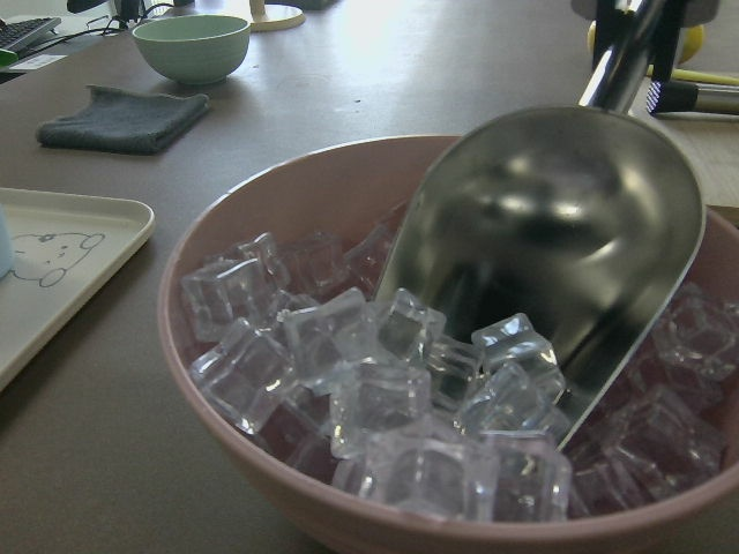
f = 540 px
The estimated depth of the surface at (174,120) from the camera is 51.2 cm.
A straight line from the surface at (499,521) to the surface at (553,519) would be 1.4 cm long.
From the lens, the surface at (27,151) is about 48.9 cm away.
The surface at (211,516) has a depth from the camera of 20.9 cm.
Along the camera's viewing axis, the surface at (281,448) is 15.8 cm out.
